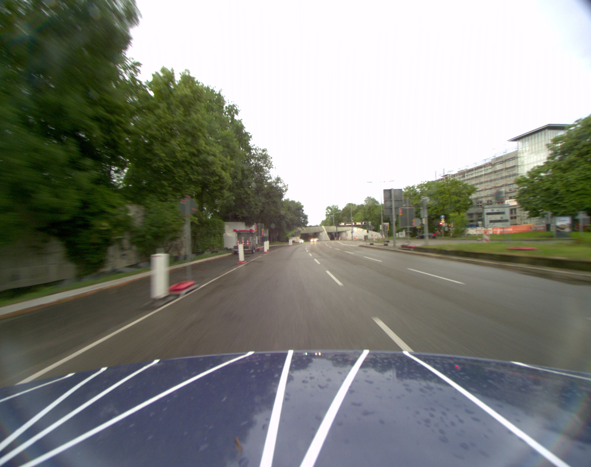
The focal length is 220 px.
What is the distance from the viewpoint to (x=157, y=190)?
15012 millimetres

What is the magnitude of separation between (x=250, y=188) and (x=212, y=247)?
12369 millimetres

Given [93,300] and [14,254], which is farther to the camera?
[14,254]

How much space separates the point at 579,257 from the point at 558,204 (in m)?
34.6

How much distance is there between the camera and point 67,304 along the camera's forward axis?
623 centimetres

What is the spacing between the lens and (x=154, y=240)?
1268cm

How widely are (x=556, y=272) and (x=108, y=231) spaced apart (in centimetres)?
1796

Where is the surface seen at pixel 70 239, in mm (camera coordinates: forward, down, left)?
(10354, 313, 10667)

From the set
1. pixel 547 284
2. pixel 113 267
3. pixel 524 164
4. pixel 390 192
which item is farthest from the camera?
pixel 524 164

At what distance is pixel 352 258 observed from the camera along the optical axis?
1708cm

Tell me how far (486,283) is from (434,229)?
5601 centimetres

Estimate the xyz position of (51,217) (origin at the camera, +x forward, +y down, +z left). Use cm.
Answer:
(883, -66, 982)

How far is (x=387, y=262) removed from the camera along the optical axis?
13.7 m

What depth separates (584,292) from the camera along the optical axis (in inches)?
261

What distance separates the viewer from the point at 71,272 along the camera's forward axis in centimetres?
1048

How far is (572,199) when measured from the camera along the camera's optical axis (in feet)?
103

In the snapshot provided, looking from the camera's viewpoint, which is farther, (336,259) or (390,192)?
(390,192)

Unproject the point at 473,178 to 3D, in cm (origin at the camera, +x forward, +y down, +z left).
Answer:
(6575, -1578, -5106)

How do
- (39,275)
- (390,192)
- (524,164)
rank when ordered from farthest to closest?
(524,164) → (390,192) → (39,275)

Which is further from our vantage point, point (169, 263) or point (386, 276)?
point (169, 263)

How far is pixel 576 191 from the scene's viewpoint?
31659 millimetres

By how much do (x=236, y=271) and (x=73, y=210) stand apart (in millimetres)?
7647

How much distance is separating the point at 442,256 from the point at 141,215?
1826cm
